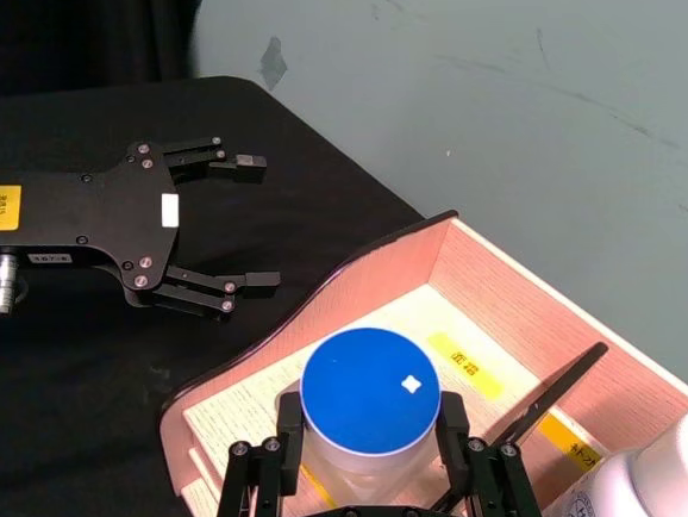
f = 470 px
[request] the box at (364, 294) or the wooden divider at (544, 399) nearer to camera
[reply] wooden divider
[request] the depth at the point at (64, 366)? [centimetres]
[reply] 32.0
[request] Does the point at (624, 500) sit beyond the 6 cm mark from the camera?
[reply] yes
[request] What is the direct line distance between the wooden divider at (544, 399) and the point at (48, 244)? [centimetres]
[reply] 23.4
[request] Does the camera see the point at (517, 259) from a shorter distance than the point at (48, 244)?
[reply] no
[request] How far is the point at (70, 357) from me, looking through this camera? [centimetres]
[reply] 32.5
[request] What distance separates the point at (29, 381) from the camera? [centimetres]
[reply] 30.7
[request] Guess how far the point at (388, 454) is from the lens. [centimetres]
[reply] 14.1
